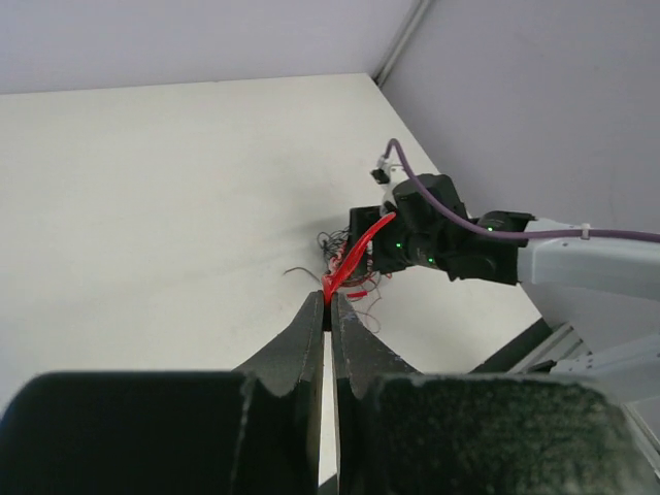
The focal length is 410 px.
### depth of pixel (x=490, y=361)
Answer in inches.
Roughly 28.1 inches.

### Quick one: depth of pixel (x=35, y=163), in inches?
Approximately 22.4 inches.

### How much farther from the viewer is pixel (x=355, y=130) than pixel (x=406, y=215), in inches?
15.4 inches farther.

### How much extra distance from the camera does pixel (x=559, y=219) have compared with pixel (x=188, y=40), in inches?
Roughly 4.6 inches.

